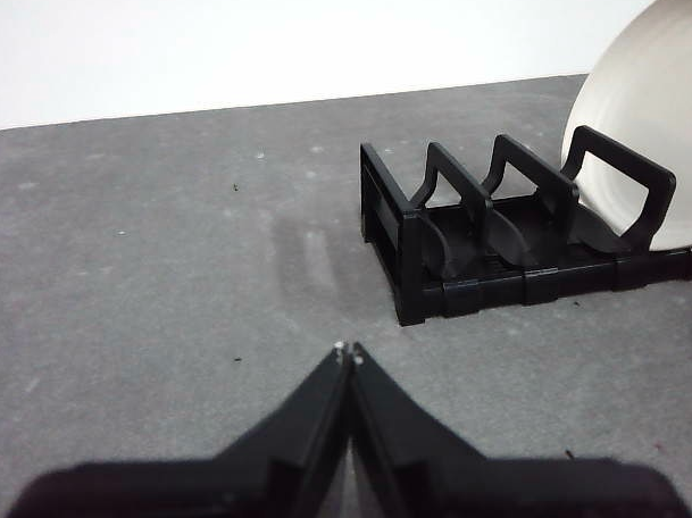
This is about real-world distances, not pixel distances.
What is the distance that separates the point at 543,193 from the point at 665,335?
11.3 cm

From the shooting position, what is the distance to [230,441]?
0.843ft

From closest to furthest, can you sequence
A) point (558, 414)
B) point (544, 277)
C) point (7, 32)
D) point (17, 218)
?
point (558, 414)
point (544, 277)
point (17, 218)
point (7, 32)

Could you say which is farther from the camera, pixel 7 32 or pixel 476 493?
pixel 7 32

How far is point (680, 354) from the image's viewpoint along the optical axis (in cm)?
29.5

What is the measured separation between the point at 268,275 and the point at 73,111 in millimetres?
523

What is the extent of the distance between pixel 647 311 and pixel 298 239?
0.838ft

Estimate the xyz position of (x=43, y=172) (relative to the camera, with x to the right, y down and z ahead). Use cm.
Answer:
(-33.1, -9.5, 56.9)

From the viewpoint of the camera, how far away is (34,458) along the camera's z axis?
25.3 cm

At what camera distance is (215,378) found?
29.4 centimetres

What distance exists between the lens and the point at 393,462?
7.6 centimetres

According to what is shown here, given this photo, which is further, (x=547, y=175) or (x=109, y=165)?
(x=109, y=165)

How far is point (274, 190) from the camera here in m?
0.509

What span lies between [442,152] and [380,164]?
0.048 meters

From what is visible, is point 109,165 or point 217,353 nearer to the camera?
point 217,353

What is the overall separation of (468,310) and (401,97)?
20.33 inches

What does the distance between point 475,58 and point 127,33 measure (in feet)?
1.649

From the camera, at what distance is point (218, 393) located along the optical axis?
0.284 metres

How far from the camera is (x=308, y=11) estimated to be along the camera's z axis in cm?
71.8

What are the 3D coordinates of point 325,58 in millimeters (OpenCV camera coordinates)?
(-30, -294, 756)

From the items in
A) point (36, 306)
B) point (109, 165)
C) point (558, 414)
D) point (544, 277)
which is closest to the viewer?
point (558, 414)

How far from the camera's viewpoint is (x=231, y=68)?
2.420 ft

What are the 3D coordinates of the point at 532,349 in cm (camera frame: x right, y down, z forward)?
(11.0, 5.3, 30.4)
